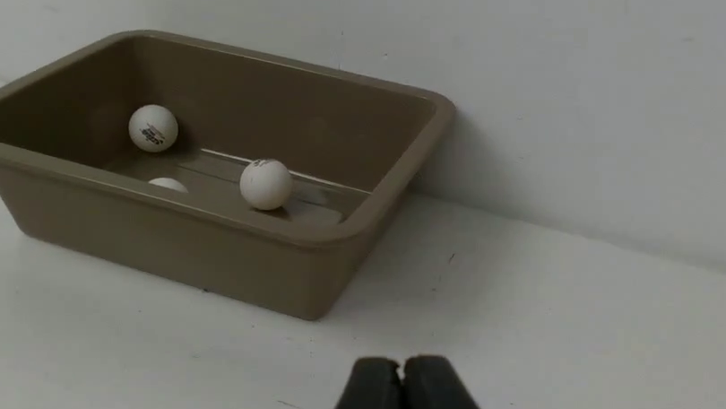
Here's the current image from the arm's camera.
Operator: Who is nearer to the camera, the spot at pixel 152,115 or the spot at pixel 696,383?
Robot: the spot at pixel 696,383
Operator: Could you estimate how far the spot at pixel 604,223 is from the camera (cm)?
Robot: roughly 59.7cm
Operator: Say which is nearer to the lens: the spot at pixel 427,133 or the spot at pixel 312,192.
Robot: the spot at pixel 427,133
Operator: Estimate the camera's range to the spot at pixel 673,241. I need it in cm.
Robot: roughly 58.3cm
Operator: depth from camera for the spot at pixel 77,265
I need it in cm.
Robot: roughly 52.1cm
